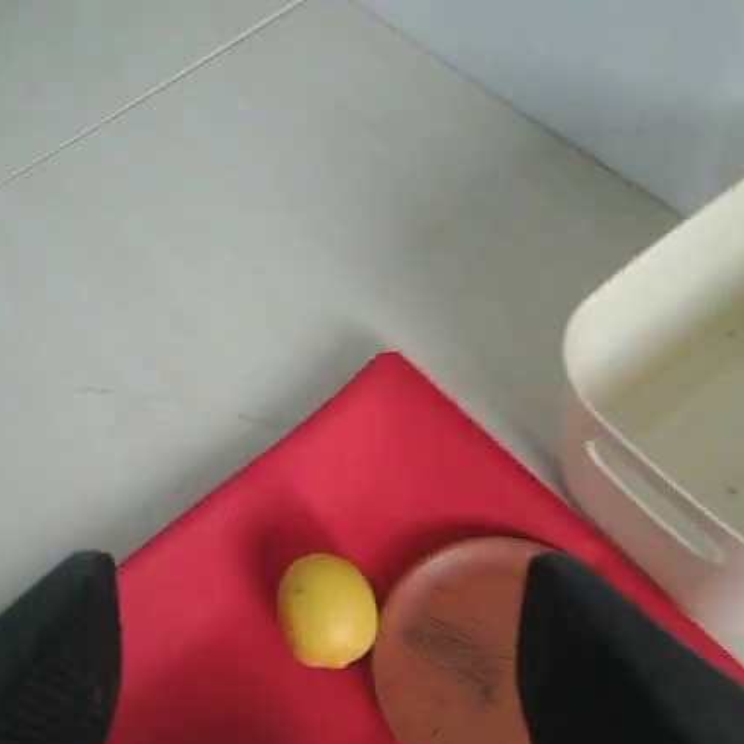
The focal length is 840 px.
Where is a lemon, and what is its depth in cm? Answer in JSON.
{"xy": [324, 607], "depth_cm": 47.3}
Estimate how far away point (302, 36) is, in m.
0.83
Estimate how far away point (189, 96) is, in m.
0.81
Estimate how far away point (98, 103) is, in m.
0.83
